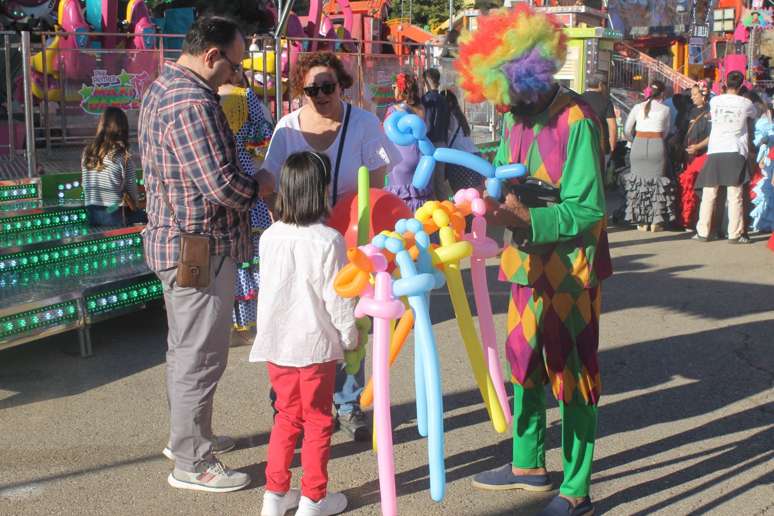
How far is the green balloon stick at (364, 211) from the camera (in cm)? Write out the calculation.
Edge pixels: (364, 166), (363, 245)
Actual size ≈ 28.8 cm
Size in the image = √((364 - 363)² + (245 - 166)²) = 79 px
Focal length ≈ 730 px
Distance = focal length × actual size / size in the image = 730 × 28.8 / 79 = 266.1 cm
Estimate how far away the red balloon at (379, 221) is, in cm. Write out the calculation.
Edge pixels: (333, 228), (401, 199)
Actual size ≈ 28.9 cm
Size in the image = √((401 - 333)² + (228 - 199)²) = 74 px
Distance = focal length × actual size / size in the image = 730 × 28.9 / 74 = 285.1 cm
